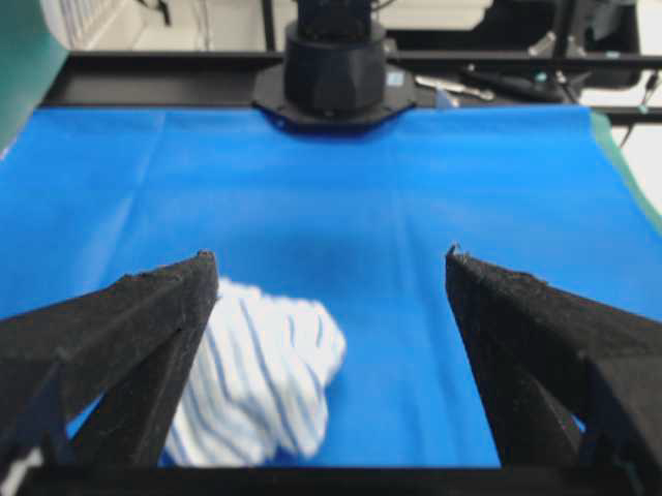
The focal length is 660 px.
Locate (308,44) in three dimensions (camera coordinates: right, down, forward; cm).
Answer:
(-1.2, -22.7, 75.2)

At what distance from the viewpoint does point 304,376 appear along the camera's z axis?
0.412 meters

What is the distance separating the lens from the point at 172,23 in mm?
2113

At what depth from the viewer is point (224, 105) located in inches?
33.27

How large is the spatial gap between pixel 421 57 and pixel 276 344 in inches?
25.31

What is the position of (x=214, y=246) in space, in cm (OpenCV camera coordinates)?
(-9.5, 0.2, 59.6)

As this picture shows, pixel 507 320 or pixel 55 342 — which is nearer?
pixel 55 342

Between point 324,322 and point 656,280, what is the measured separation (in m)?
0.297

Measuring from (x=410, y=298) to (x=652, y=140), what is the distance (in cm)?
45.3

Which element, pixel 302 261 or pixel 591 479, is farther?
pixel 302 261

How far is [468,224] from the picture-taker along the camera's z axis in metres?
0.622

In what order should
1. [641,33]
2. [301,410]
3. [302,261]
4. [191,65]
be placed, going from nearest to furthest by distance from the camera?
1. [301,410]
2. [302,261]
3. [191,65]
4. [641,33]

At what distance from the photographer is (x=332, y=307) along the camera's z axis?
529 mm

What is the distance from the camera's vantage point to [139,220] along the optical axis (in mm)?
630

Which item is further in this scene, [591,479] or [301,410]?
[301,410]

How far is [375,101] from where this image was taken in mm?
802

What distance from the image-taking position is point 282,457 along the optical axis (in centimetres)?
41.9

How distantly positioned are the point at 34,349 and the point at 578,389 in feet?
0.258

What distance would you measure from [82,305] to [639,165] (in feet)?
2.447

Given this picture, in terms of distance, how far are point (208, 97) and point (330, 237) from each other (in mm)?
360

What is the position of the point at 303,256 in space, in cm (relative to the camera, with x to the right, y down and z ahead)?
(-1.4, 1.2, 58.3)

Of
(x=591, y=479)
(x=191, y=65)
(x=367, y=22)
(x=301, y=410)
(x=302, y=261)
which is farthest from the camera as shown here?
(x=191, y=65)

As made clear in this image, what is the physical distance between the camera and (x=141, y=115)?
802 millimetres
